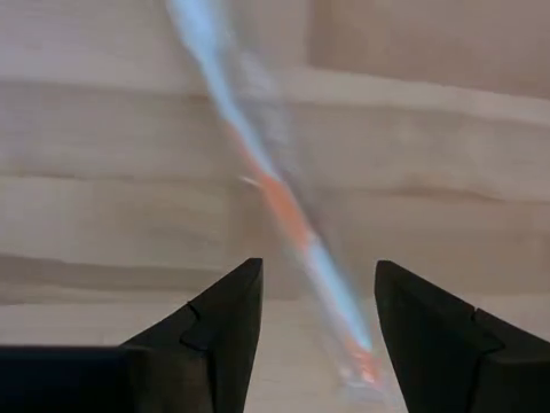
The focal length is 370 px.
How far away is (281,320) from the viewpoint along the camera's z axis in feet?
0.53

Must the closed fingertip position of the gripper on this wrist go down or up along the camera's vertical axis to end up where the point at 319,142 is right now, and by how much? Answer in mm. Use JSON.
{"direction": "up", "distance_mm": 45}

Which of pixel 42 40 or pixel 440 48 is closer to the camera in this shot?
pixel 42 40

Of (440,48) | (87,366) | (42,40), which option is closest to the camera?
(87,366)

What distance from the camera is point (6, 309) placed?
0.14 metres

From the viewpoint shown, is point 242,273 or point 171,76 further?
point 171,76

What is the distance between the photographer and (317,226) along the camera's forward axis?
6.12 inches

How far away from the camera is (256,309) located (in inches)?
3.59

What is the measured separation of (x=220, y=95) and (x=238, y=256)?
0.206 feet

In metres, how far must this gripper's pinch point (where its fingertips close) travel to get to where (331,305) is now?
0.06

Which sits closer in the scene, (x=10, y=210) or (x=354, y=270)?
(x=10, y=210)

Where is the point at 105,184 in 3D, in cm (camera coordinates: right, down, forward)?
(-6.1, -0.8, 13.6)

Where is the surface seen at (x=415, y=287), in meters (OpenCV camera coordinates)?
(0.033, 0.019, 0.085)

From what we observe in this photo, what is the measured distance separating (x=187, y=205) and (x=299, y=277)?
0.06m

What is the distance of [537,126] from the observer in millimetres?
165

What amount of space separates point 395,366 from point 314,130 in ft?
0.30

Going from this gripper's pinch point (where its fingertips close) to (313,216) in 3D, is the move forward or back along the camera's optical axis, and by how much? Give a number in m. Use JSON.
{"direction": "forward", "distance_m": 0.045}

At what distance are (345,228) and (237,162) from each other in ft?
0.18

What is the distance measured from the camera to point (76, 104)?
0.13 m

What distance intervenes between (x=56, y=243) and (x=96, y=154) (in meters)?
0.04

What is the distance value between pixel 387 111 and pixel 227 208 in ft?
0.25

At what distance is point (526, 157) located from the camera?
0.550 feet

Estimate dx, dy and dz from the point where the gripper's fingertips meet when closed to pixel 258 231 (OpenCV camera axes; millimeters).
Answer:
(-20, -10, 42)

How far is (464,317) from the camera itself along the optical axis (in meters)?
0.07

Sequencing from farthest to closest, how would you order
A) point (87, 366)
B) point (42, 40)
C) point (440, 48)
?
point (440, 48) → point (42, 40) → point (87, 366)

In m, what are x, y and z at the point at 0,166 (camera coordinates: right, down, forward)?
(-0.094, -0.014, 0.128)

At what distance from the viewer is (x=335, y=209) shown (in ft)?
0.51
